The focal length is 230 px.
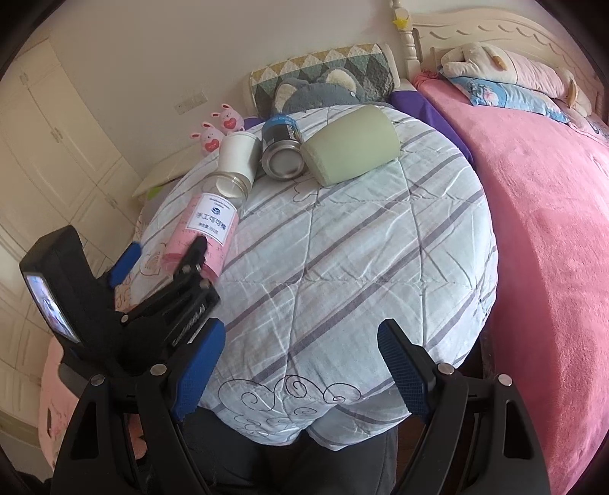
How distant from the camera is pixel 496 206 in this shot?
15.67 inches

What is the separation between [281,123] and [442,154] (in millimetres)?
238

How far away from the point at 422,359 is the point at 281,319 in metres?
0.14

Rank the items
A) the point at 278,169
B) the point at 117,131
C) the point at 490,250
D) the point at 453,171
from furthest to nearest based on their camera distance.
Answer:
the point at 117,131
the point at 278,169
the point at 453,171
the point at 490,250

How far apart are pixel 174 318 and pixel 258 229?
16.2 centimetres

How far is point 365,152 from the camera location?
0.778ft

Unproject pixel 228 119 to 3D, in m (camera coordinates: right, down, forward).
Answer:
(-0.312, -0.624, 0.868)

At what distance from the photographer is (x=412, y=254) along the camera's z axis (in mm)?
189

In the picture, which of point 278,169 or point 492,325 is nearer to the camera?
point 278,169

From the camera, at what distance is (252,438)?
0.804ft

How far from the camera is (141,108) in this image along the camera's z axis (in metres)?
1.16

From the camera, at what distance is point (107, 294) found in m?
0.16

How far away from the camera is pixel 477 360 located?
48.1 cm

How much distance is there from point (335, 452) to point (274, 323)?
0.24 metres

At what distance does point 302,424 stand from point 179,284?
0.661 ft

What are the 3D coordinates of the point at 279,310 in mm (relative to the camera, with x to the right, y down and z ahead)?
(-17, 43, 204)

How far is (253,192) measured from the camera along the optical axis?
1.078 feet

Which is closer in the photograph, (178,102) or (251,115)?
(251,115)

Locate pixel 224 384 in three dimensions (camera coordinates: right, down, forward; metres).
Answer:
(-0.068, 0.111, 0.184)

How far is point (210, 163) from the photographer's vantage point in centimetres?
45.4

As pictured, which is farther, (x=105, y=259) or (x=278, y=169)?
(x=105, y=259)

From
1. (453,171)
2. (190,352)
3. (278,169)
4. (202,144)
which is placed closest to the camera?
(190,352)

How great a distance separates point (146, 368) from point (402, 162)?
1.091 ft
